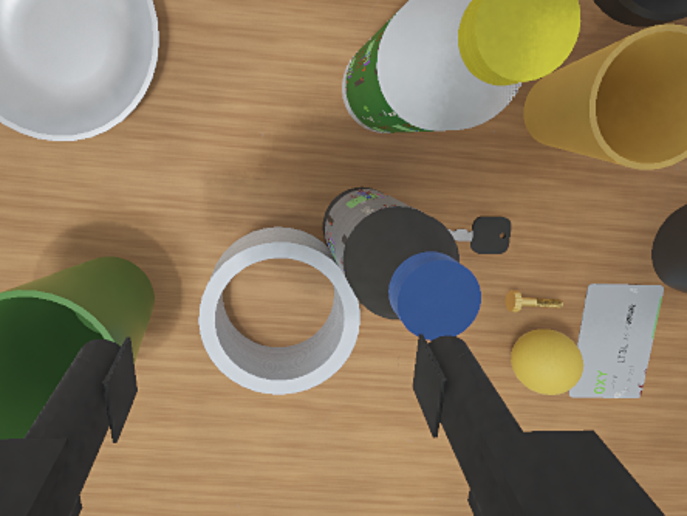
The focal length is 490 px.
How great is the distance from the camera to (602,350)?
375 millimetres

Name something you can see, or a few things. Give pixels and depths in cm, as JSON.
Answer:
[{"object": "cup", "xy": [37, 341], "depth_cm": 26.6}, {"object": "bowl", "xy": [50, 27], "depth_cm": 26.7}, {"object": "bolt", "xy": [517, 299], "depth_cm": 34.2}, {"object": "key", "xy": [486, 234], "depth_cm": 33.9}, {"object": "bottle", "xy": [441, 53], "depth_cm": 16.7}]

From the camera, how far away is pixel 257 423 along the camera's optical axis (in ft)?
1.152

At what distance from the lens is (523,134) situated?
0.329 metres

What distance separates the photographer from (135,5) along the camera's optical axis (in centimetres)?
26.4

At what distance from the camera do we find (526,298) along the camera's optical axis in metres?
0.349

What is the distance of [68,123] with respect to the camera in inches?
10.71

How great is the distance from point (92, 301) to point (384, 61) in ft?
0.541

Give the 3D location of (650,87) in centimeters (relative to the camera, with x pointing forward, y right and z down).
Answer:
(28.8, 16.5, -9.3)

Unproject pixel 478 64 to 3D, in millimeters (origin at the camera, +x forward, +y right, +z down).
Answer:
(149, 39, -57)

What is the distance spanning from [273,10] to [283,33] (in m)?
0.014

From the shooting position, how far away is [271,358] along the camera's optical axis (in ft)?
1.053

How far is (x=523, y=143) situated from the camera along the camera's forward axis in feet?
1.085
